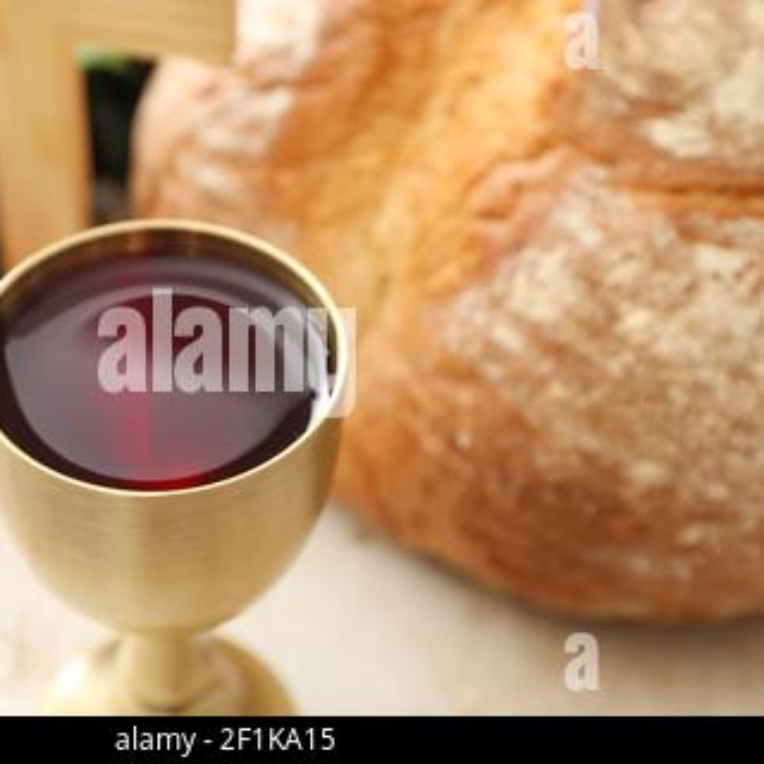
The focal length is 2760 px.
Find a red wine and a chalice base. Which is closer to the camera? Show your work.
Red wine: pixel (153, 399), depth ~ 50.8 cm
Chalice base: pixel (216, 700), depth ~ 57.2 cm
Comparison: 50.8 < 57.2
Closer: red wine
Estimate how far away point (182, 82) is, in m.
0.61
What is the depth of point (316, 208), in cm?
59.5
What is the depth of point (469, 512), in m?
0.58
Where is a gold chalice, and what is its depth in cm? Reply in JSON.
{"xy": [163, 531], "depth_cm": 48.9}
